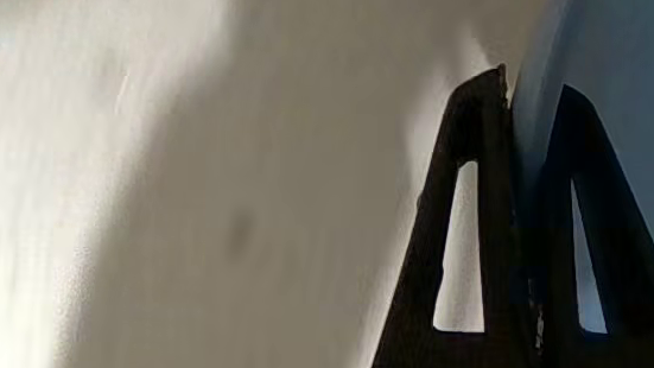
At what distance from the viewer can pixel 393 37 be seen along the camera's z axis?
0.888 ft

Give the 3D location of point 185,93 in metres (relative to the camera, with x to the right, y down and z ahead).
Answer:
(-0.047, -0.031, 0.270)

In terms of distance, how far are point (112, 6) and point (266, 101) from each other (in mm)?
58

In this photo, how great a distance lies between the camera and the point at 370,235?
0.282 m

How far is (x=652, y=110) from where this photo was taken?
5.63 inches

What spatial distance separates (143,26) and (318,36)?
2.27 inches

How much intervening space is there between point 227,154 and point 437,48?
82 millimetres

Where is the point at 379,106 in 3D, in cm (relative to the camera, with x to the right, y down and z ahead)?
(1.9, -2.8, 27.5)

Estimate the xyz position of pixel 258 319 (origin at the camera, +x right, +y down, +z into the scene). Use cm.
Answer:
(-2.3, 4.8, 28.6)

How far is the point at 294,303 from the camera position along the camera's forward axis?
28.6cm

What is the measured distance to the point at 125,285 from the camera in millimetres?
281

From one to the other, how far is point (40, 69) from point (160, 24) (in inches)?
1.60

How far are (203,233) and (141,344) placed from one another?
0.147 ft

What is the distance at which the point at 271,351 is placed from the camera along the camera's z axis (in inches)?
11.38

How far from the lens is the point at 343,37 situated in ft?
0.884

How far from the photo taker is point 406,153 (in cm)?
27.8

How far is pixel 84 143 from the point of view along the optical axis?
10.66 inches
